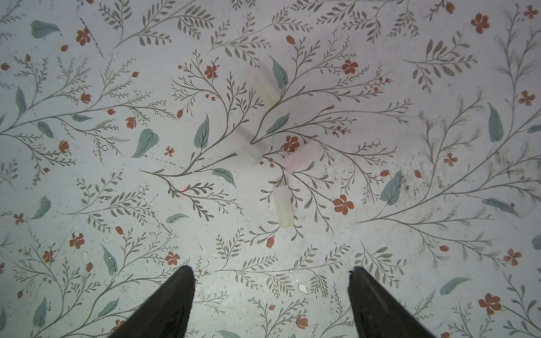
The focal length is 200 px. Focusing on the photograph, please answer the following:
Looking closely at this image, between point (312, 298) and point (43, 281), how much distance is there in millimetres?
284

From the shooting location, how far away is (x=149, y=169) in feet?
0.678

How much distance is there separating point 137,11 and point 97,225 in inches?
8.37

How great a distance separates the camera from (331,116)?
19.4 centimetres

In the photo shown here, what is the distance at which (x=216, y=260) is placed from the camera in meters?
0.204

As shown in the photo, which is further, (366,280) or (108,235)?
(108,235)

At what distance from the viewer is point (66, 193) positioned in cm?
21.3

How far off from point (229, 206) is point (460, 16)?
282 mm

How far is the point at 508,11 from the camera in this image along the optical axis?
0.182 meters

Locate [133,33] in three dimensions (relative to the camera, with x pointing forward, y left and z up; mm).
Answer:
(205, 142, 132)

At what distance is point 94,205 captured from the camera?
21.1cm

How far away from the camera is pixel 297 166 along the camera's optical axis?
0.197 meters

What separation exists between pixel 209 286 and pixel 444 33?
327mm

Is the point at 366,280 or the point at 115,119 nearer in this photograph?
the point at 366,280

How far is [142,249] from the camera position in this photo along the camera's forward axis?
209mm

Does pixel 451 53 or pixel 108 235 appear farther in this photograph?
pixel 108 235

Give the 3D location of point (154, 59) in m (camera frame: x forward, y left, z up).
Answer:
(0.204, 0.119, 0.106)
